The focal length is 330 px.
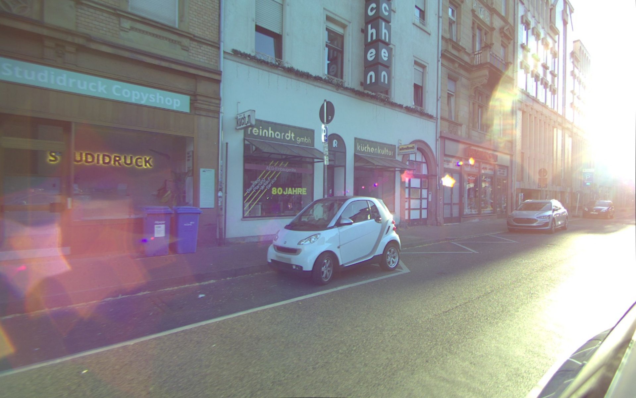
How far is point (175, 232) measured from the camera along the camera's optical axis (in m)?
7.99

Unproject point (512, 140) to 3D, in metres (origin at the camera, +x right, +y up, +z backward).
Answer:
(14.10, 3.72, -23.34)

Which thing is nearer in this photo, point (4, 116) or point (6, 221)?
point (4, 116)

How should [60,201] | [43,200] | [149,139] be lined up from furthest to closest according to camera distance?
[149,139] > [43,200] > [60,201]

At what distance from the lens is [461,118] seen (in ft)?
59.7

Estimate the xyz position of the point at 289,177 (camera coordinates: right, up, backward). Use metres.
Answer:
(-1.30, 0.92, -17.52)

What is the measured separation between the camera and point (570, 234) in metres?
13.2

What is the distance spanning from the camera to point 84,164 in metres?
9.78

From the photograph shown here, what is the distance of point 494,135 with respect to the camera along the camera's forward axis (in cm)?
2102

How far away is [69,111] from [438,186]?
15.0 m

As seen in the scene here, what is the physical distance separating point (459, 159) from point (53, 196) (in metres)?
17.9

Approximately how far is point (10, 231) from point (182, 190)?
3849 millimetres

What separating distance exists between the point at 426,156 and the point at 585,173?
3453 cm

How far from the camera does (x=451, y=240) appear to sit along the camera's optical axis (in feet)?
38.7

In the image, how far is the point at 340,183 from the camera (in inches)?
493

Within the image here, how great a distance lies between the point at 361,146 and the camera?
42.0 ft

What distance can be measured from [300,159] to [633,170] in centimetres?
6866

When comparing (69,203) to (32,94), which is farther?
(69,203)

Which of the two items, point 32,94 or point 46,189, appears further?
point 46,189

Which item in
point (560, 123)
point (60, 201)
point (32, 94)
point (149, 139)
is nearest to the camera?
point (32, 94)

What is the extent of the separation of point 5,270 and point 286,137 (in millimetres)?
7187

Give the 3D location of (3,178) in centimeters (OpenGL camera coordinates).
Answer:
(-710, 37, -752)

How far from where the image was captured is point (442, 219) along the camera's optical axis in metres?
16.5
